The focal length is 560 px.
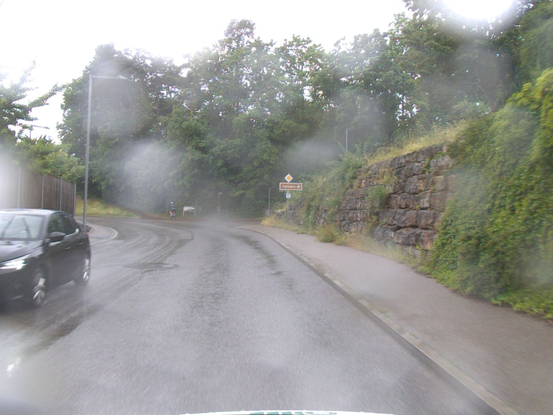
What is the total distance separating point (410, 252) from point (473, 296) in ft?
17.1

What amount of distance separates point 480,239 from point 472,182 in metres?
3.04

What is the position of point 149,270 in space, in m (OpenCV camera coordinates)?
(-3.00, 1.41, 13.15)

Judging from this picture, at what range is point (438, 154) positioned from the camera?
15.0 metres

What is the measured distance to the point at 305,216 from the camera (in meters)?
32.7

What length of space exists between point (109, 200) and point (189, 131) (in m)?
20.5

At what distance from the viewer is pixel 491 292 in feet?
28.2

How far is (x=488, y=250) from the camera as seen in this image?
29.5 feet

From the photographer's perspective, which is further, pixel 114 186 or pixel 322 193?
pixel 114 186

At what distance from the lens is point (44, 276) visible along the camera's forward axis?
8404 millimetres

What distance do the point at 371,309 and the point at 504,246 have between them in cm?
231

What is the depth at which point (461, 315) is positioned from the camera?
7545 mm

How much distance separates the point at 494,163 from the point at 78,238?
7772 millimetres

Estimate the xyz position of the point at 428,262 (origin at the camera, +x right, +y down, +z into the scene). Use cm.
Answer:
(343, 119, 1268)

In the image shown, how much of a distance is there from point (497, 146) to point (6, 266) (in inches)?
353

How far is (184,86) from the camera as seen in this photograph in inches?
2688

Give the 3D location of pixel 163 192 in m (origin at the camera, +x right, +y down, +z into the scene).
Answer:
(-12.36, -1.60, 60.70)

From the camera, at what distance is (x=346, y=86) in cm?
5166

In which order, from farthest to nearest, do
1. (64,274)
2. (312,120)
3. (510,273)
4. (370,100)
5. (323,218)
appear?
(312,120)
(370,100)
(323,218)
(64,274)
(510,273)

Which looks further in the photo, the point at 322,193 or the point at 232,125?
the point at 232,125

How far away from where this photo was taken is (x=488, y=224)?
8930 millimetres

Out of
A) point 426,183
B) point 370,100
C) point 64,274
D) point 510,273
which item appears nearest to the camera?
point 510,273
